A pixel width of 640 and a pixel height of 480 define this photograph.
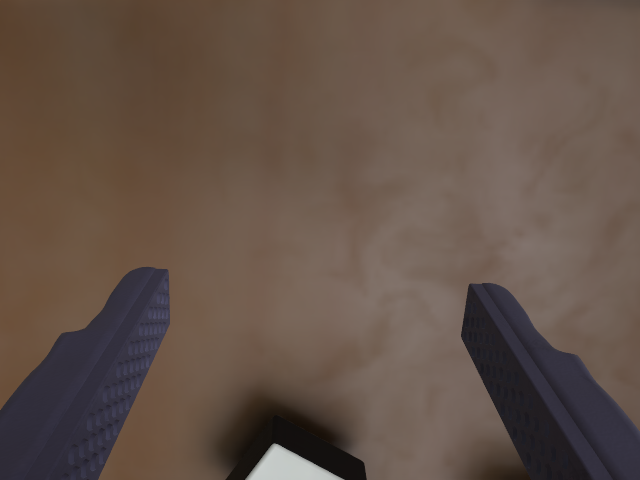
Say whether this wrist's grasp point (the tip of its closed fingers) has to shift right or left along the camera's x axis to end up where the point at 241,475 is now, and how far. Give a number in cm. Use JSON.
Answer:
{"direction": "left", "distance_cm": 3.4}

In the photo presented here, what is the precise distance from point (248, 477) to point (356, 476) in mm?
47

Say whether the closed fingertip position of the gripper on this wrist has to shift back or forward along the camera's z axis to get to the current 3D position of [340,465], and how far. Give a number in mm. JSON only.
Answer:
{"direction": "forward", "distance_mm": 99}

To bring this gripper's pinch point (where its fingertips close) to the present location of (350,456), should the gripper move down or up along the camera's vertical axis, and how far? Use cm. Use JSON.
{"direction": "down", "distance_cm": 8.2}

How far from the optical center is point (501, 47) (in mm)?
235

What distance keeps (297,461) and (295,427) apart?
1.9 centimetres

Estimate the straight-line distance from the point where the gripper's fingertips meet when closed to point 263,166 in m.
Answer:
0.095

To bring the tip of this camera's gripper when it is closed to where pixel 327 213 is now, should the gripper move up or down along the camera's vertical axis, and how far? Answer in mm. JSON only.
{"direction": "up", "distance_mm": 29}

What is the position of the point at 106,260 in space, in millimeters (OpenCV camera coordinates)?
(-90, 9, 257)

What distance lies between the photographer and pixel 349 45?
0.232 m

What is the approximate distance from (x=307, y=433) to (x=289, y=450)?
2.0 centimetres

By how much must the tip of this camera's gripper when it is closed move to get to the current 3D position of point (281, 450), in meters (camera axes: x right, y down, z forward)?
(-0.016, 0.070, 0.085)

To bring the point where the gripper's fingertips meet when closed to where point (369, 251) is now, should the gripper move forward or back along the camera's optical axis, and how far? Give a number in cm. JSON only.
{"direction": "forward", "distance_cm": 9.3}

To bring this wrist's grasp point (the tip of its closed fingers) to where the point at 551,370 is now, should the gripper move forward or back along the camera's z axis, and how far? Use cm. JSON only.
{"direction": "back", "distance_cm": 4.5}

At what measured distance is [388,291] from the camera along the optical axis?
0.874 ft

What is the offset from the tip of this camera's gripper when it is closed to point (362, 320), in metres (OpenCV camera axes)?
(0.019, 0.018, 0.103)

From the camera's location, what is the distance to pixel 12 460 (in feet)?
0.291

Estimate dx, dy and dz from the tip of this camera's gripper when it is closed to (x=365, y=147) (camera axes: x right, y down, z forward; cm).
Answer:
(1.9, -5.5, 7.8)

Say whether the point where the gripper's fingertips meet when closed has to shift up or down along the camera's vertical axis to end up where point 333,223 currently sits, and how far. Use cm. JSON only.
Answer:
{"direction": "up", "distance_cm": 2.4}

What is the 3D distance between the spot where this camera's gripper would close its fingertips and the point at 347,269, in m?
0.096
